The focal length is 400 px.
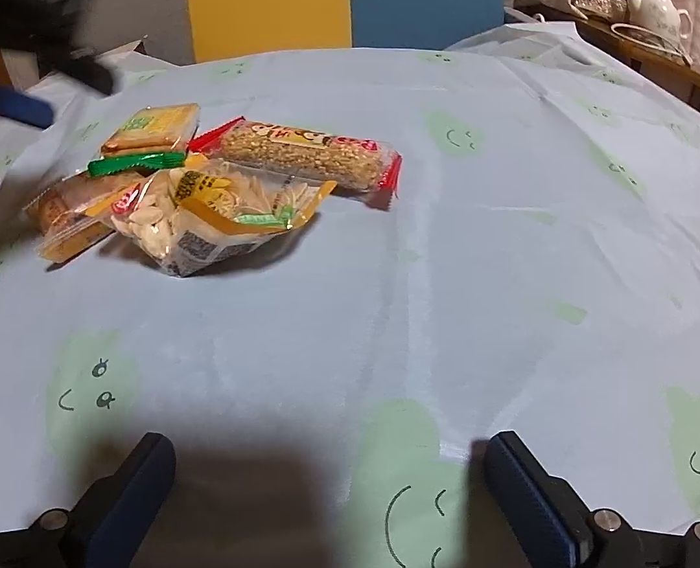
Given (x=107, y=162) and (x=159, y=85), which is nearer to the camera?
(x=107, y=162)

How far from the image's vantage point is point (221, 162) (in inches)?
7.05

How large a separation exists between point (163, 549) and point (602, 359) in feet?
0.549

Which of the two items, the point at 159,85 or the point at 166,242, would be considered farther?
the point at 159,85

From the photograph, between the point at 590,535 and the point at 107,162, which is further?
the point at 107,162

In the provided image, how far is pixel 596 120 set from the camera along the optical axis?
0.291 m

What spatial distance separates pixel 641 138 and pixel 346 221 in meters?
0.307

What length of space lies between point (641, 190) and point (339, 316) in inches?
9.14

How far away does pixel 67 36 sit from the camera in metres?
0.120

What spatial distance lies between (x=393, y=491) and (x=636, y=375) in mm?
108

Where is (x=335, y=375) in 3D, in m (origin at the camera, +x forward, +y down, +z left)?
(0.130, 0.030, 0.005)

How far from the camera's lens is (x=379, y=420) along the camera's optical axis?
0.119 meters

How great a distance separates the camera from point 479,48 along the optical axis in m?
0.697

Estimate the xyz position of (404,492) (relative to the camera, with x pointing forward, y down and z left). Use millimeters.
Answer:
(103, 59, -16)

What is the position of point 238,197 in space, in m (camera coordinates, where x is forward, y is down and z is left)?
(0.159, -0.036, 0.046)

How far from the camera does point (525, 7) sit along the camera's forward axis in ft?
2.725

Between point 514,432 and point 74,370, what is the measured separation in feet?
0.527

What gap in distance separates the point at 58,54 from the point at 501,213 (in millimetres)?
229

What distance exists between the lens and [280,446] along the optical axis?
0.370ft

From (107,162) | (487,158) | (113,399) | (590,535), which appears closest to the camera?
(590,535)

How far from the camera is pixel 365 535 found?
9.4 cm

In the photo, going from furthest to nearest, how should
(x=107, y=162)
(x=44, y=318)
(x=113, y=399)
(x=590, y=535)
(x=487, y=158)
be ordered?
(x=487, y=158), (x=107, y=162), (x=44, y=318), (x=113, y=399), (x=590, y=535)

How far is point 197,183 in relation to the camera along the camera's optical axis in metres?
0.158
